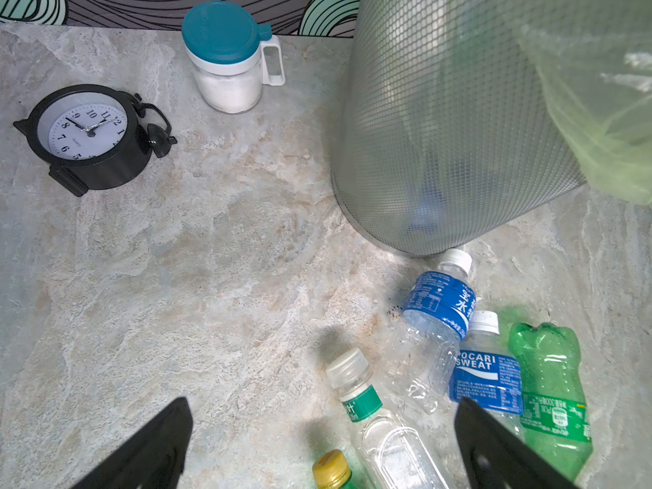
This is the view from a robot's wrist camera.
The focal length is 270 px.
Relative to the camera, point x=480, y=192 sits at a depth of 21.2 cm.
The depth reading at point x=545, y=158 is 16.4 cm.
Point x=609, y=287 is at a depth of 37.8 cm.
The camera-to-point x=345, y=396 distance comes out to 24.7 cm.
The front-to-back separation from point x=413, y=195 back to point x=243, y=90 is 10.2 cm.
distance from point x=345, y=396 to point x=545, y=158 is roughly 22.5 cm
